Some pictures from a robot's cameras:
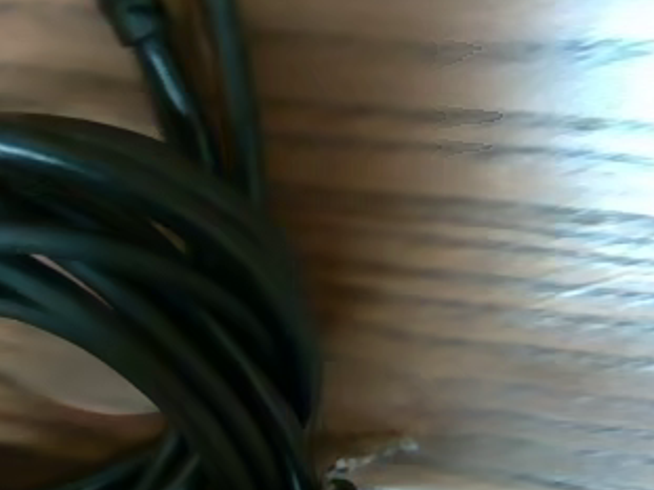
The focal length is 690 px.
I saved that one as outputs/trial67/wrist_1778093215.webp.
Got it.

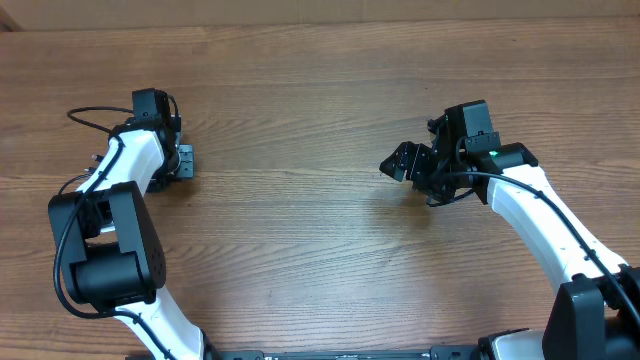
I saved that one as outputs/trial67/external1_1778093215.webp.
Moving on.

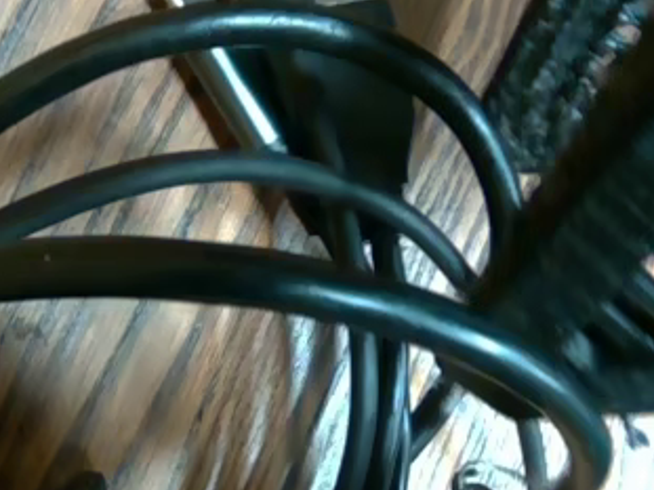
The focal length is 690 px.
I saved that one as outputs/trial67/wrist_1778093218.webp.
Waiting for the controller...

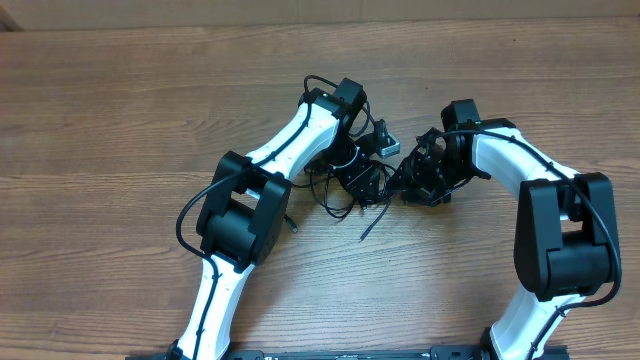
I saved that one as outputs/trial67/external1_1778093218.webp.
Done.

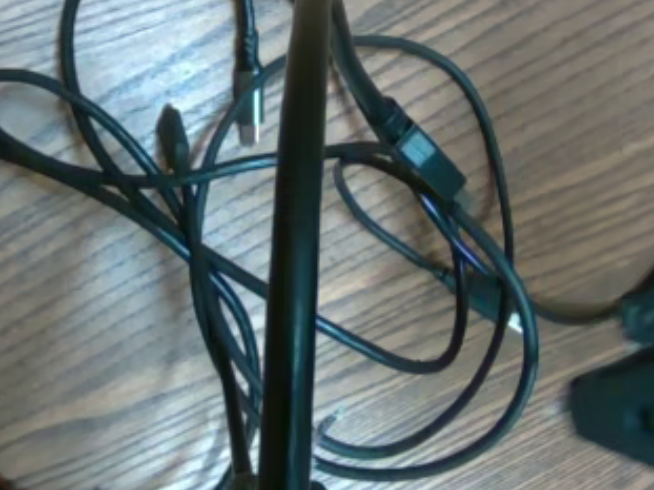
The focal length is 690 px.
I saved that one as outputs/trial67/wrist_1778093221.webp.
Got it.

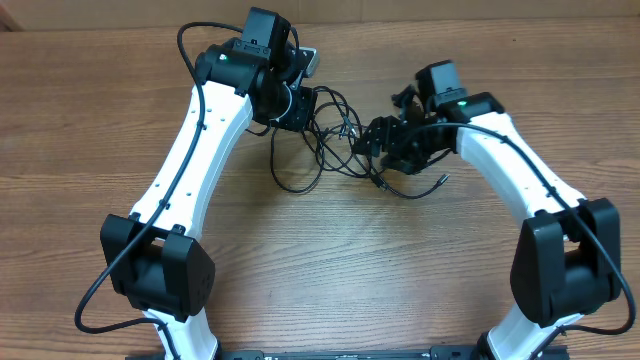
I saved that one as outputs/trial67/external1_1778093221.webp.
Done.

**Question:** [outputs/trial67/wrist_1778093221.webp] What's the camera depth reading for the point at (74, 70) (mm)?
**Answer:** Approximately 253 millimetres.

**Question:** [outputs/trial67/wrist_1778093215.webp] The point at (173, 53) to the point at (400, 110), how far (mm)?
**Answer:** Approximately 31 millimetres.

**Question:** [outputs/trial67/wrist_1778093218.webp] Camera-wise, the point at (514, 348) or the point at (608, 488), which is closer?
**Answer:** The point at (514, 348).

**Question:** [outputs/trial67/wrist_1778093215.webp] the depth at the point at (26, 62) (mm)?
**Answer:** Approximately 99 millimetres.

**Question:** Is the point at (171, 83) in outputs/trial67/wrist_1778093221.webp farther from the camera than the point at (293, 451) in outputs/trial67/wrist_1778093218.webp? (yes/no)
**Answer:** Yes.

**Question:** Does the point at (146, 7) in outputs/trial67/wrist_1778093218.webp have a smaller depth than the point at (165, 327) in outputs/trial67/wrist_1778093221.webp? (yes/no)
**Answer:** Yes.

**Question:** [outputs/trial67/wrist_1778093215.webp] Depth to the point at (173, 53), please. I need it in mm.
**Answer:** Approximately 90 millimetres.

